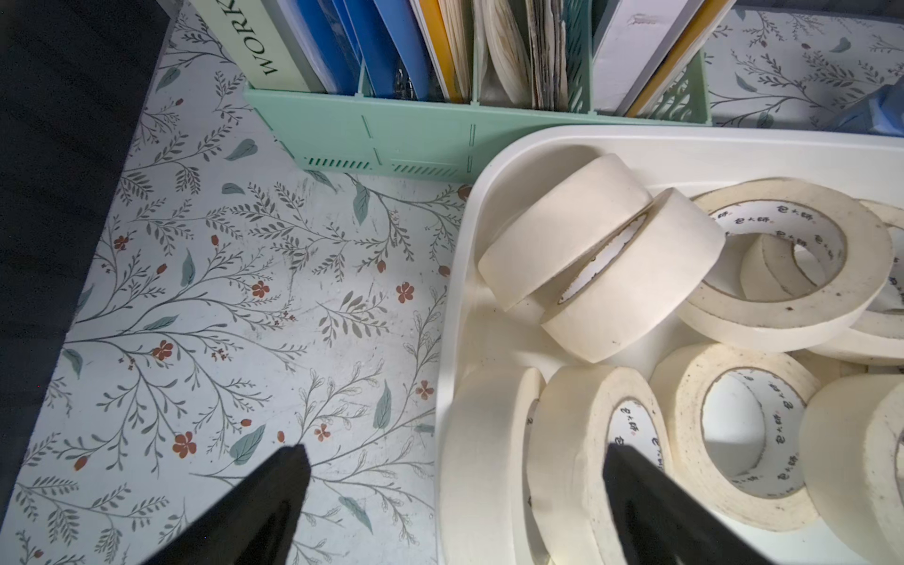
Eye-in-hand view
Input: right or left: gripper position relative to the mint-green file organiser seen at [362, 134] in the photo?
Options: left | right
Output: right
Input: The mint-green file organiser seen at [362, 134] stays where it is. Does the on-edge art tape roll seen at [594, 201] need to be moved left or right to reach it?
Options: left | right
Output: left
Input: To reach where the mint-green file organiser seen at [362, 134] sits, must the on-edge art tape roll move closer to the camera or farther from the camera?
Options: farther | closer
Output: farther
